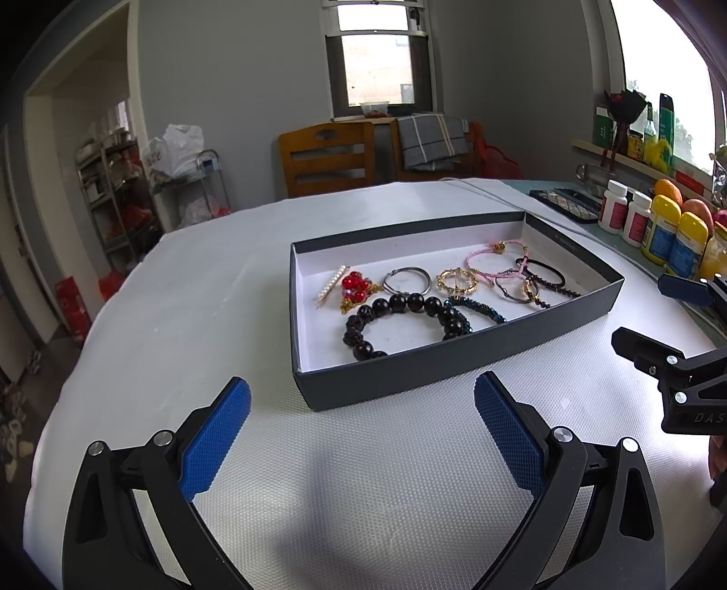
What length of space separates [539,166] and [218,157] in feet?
4.600

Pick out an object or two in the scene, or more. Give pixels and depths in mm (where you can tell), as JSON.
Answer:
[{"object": "gold circle brooch", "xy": [458, 281], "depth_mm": 260}, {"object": "silver ring bangle", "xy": [405, 279]}, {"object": "red bead brooch", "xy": [357, 286], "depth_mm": 241}, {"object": "dark grey shallow box", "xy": [459, 359], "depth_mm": 163}, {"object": "pink cord bracelet", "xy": [495, 257]}, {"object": "pearl clip", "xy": [333, 282], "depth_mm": 273}]

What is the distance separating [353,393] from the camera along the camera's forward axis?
16.0cm

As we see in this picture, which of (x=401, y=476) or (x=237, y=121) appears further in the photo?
(x=237, y=121)

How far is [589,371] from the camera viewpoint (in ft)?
0.516

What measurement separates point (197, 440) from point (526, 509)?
15.5 cm

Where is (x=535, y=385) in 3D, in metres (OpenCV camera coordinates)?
(0.118, 0.059, 0.160)

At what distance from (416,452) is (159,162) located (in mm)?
1215

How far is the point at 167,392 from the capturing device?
17.8cm

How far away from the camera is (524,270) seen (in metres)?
0.262

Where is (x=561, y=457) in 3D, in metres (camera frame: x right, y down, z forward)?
(0.053, 0.042, 0.052)

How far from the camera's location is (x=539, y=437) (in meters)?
0.062

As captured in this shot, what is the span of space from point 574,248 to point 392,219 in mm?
258

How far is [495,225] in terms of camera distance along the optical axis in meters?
0.309

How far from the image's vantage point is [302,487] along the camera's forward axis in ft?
0.411

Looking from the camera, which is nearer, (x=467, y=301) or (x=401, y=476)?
(x=401, y=476)

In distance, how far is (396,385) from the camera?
0.165 m

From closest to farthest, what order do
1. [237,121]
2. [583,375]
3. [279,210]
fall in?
[583,375] → [279,210] → [237,121]
